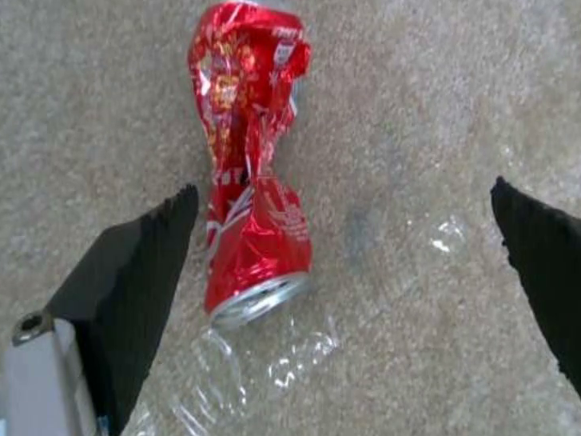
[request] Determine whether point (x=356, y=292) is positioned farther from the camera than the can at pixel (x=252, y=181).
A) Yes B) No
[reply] A
